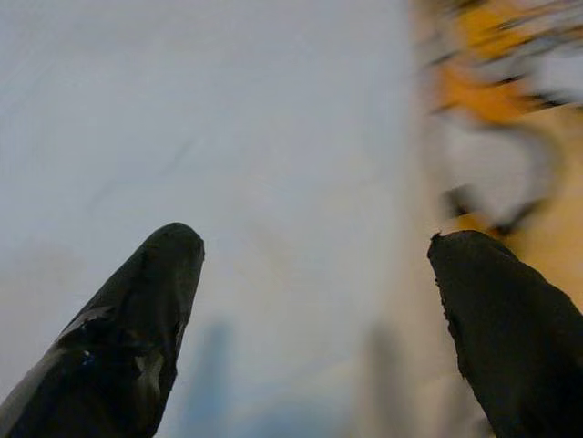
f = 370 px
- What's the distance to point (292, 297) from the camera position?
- 17.0 cm.
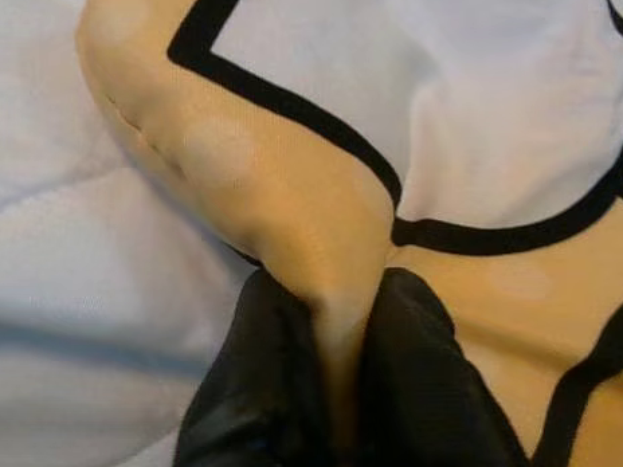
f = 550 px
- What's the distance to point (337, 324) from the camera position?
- 6.9 cm.
